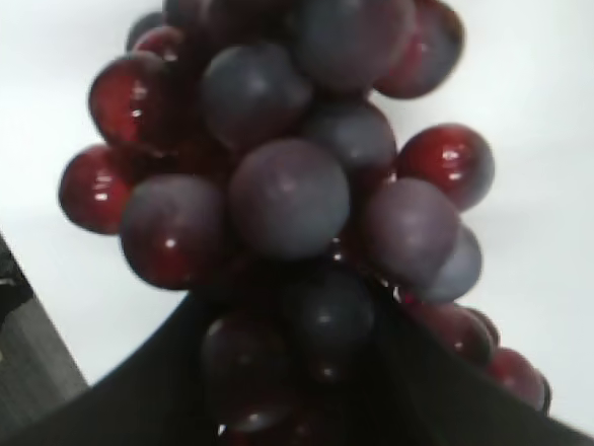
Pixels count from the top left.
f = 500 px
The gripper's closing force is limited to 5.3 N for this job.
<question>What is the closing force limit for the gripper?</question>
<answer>5.3 N</answer>
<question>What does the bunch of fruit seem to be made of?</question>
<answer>It looks like shiny plastic, as if the fruit were artificial, though it could be real.</answer>
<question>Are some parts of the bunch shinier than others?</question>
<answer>Yes, some of the round pieces look glossy while others look dull.</answer>
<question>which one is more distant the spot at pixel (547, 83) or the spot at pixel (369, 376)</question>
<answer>The spot at pixel (547, 83).</answer>
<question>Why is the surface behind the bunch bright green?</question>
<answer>It isn't green; it's white.</answer>
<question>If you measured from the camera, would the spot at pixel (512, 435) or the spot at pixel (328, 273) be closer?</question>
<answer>The spot at pixel (512, 435).</answer>
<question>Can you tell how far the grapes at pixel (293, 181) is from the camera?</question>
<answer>Around 78mm.</answer>
